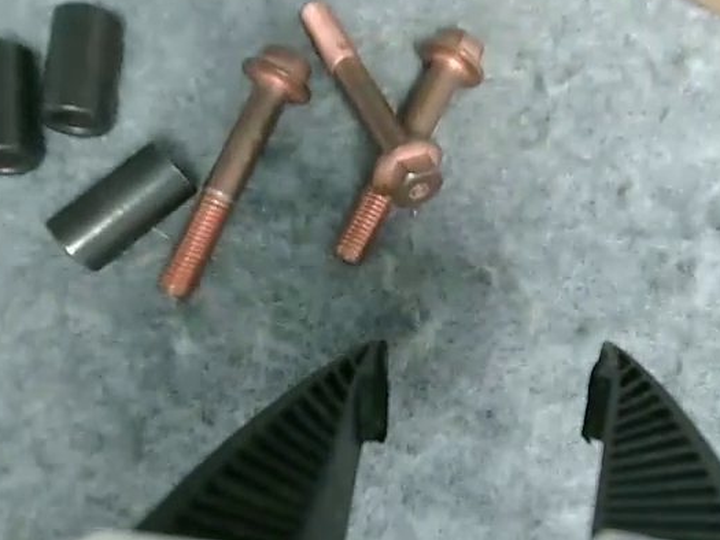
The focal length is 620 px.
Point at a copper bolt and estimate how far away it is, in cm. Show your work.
Pixel: (277, 73)
Edge pixels: (196, 286), (288, 49)
Span in pixels = sqrt((288 - 196)^2 + (286 - 49)^2) = 254 px
Actual span ≈ 7.1 cm
Depth = focal length * actual span / span in pixels = 620 * 7.1 / 254 = 17.3 cm
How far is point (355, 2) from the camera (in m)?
0.196
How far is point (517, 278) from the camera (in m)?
0.171
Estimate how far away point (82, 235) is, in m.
0.155
